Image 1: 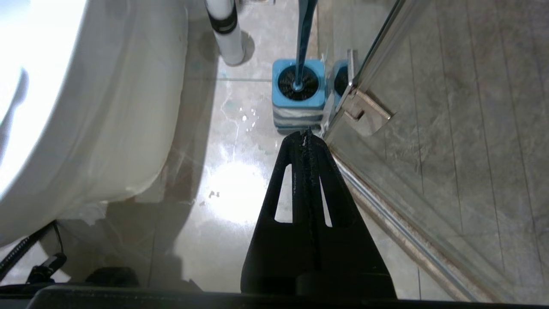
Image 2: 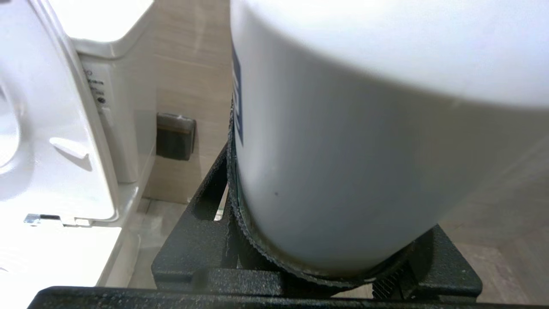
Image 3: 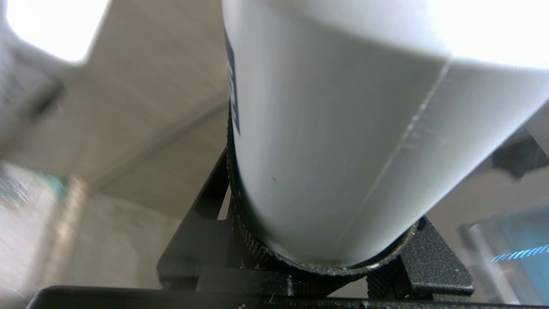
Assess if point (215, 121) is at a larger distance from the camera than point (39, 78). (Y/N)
Y.

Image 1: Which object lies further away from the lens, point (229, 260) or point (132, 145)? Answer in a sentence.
My answer is point (229, 260).

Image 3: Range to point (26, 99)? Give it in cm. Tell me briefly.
Somewhere near 27 cm.

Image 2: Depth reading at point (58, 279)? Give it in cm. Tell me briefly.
Maybe 41 cm.

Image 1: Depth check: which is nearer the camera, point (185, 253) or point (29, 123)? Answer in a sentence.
That's point (29, 123).

